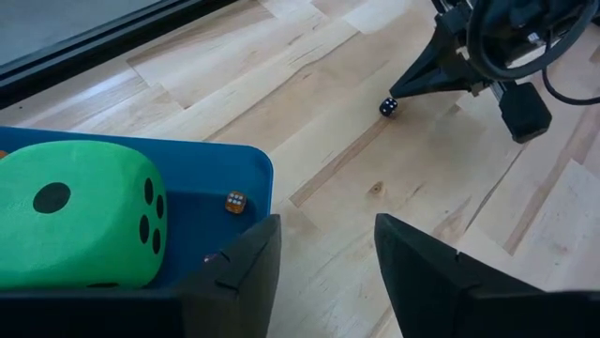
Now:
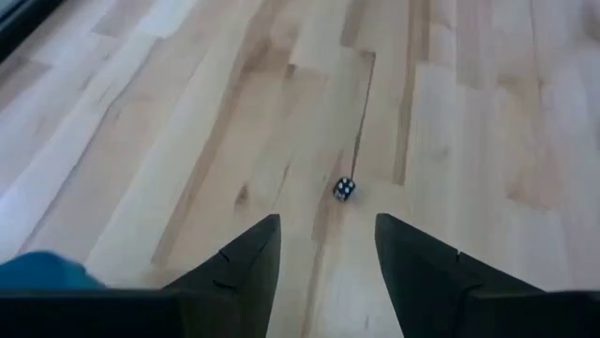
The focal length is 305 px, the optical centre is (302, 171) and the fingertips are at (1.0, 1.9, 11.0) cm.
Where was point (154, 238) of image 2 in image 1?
[298, 182]
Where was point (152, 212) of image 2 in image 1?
[303, 163]
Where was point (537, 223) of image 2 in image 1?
out of view
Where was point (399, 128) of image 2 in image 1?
[529, 206]
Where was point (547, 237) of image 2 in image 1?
out of view
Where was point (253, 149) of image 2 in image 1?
[398, 158]
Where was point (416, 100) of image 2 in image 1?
[555, 192]
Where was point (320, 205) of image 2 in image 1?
[436, 229]
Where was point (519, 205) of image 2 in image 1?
out of view
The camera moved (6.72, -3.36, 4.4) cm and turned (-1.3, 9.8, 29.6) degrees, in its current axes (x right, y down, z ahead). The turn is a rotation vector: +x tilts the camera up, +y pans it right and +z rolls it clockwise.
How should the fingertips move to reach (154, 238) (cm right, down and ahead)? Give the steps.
In image 1: (298, 182)
Lens distortion: small
Corrected for the turn = (298, 182) rotated by (1.3, -9.8, -29.6) degrees = (252, 189)
Disparity in x = 252 - 154 = 98 px
Pixels from centre = 252 - 302 = -50 px
Depth = (focal length × move right - pixels from centre × move ahead) / disparity = (305 × 6.72 - (-50) × 4.4) / 98 = (2049.6 - (-220)) / 98 = 2269.6 / 98 = 23.2 cm
Right of the camera = (x - centre x) × depth / focal length = (154 - 302) × 23.2 / 305 = -11.3 cm
Down from the camera = (y - centre y) × depth / focal length = (238 - 171) × 23.2 / 305 = 5.1 cm
Offset = (right, down, depth) - fingertips = (-11.3, 5.1, 23.2) - (1.0, 1.9, 11.0) = (-12.3, 3.2, 12.2) cm
Between the fingers? no
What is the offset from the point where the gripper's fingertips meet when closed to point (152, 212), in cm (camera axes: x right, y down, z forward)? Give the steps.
In image 1: (303, 163)
Lens distortion: small
Corrected for the turn = (303, 163) rotated by (1.3, -9.8, -29.6) degrees = (247, 170)
Disparity in x = 247 - 152 = 95 px
Pixels from centre = 247 - 302 = -55 px
Depth = (focal length × move right - pixels from centre × move ahead) / disparity = (305 × 6.72 - (-55) × 4.4) / 95 = (2049.6 - (-242)) / 95 = 2291.6 / 95 = 24.1 cm
Right of the camera ≈ -12.0 cm
Down from the camera ≈ 3.3 cm
Offset = (right, down, depth) - fingertips = (-12.0, 3.3, 24.1) - (1.0, 1.9, 11.0) = (-13.0, 1.4, 13.1) cm
Between the fingers? no
